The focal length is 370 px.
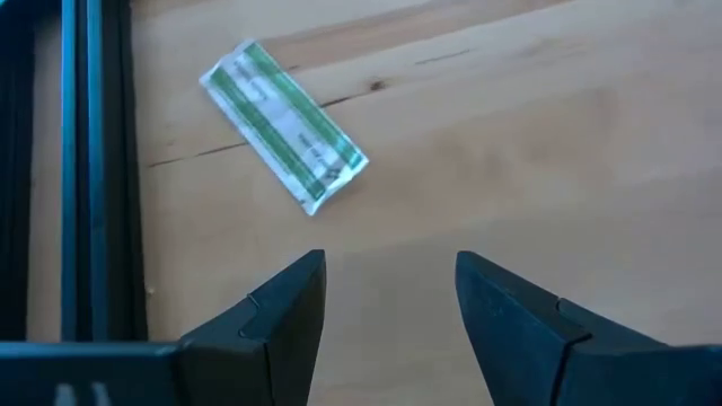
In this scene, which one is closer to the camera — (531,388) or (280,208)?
(531,388)

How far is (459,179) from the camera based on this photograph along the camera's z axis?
0.489 feet

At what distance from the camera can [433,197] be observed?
0.488 feet

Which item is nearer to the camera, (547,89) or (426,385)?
(426,385)

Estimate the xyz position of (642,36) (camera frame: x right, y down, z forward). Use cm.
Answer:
(11.9, -7.3, 15.4)

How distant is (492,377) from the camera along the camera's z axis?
3.31 inches

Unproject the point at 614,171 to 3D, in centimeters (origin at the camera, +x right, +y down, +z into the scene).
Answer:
(9.8, -1.4, 14.2)

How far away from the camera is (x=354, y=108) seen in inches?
6.42

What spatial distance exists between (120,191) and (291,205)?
0.076 metres

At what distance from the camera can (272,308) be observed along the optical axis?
68mm

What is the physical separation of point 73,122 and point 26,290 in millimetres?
78

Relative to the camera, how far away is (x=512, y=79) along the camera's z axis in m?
0.157

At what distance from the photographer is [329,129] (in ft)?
0.533

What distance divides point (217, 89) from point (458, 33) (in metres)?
0.117

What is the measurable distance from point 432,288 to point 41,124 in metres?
0.207

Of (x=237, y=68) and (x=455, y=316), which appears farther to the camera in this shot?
(x=237, y=68)

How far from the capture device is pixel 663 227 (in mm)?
135
